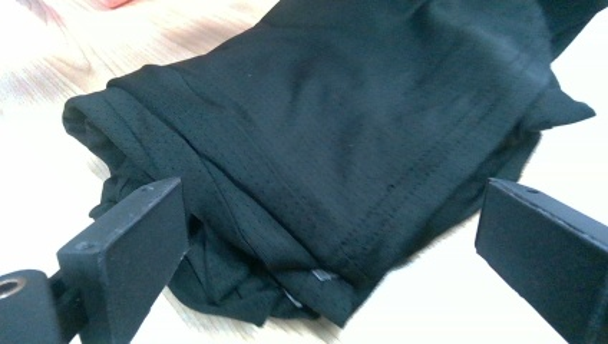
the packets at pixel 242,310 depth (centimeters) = no packets in view
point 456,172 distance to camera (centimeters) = 11.3
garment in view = true
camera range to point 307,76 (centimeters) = 14.1
